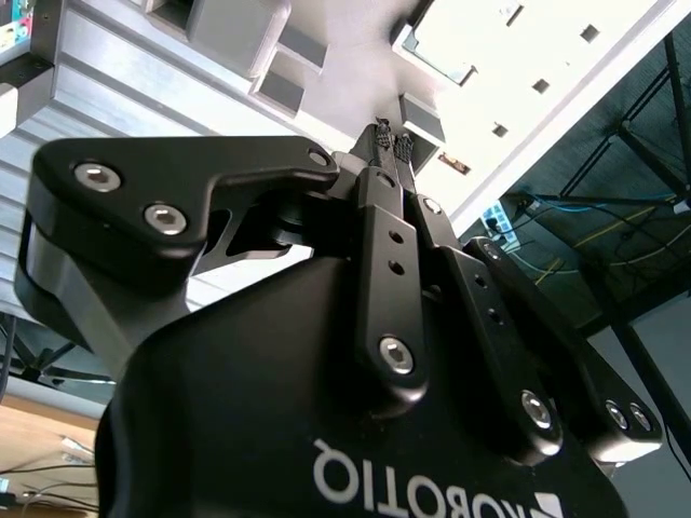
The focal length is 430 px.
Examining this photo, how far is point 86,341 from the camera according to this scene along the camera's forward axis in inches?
3.20

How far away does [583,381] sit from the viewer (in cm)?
9.6

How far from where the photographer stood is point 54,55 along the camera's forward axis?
0.917ft

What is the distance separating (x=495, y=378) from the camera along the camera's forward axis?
0.078 meters

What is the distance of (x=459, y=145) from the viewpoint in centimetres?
33.0

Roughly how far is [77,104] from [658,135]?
134.4 cm

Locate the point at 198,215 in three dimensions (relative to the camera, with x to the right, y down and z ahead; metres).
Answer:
(-0.027, -0.008, 0.081)

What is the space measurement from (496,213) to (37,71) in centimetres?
124.0

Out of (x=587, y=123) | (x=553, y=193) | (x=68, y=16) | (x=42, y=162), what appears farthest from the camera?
(x=553, y=193)

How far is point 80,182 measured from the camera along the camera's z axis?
74mm

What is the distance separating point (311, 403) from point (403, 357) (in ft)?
0.057

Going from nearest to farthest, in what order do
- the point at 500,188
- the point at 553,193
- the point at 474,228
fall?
the point at 500,188 < the point at 553,193 < the point at 474,228

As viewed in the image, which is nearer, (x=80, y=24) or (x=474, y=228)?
(x=80, y=24)

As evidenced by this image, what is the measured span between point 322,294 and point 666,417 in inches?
51.42

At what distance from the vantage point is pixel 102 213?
0.072m

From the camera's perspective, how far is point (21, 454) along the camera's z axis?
3.272 ft

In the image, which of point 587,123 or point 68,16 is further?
point 587,123

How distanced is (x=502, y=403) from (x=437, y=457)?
0.015 metres

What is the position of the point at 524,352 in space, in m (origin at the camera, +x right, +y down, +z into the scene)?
(0.038, 0.020, 0.089)

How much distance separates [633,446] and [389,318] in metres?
0.060

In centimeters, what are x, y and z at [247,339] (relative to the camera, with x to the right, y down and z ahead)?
(-1.5, 1.3, 6.9)

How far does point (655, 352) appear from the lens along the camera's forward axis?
1.144 m

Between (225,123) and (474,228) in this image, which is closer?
(225,123)
